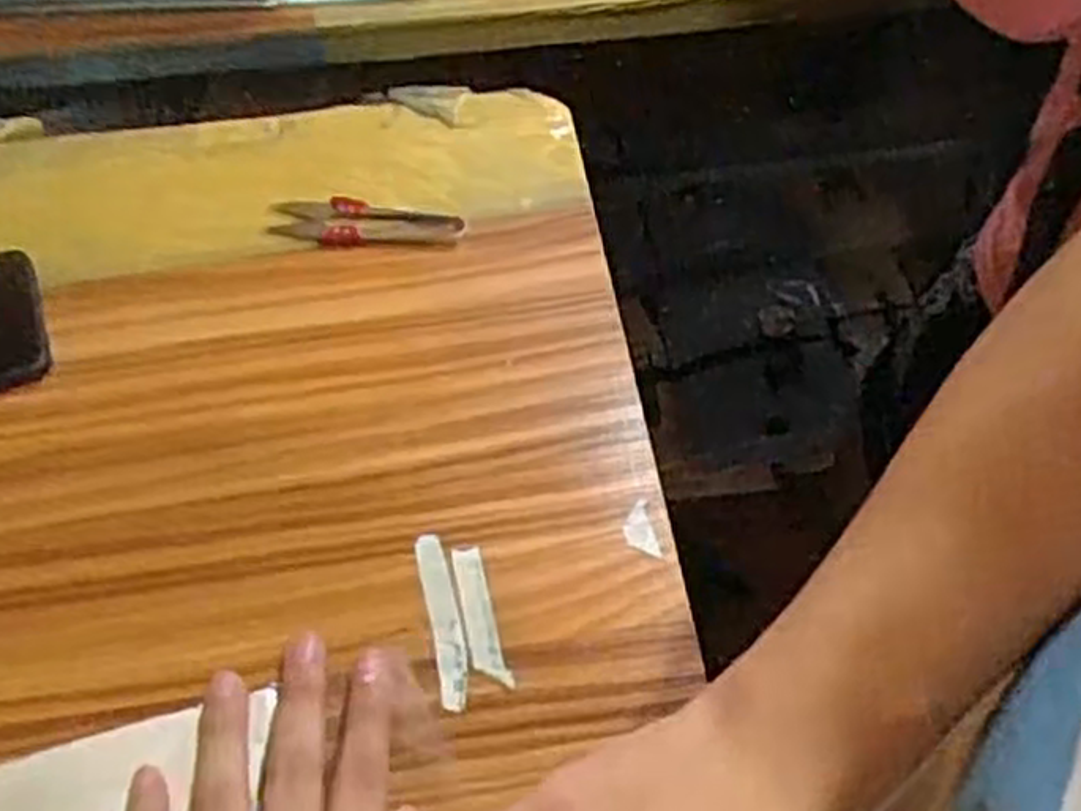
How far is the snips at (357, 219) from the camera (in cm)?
61.7
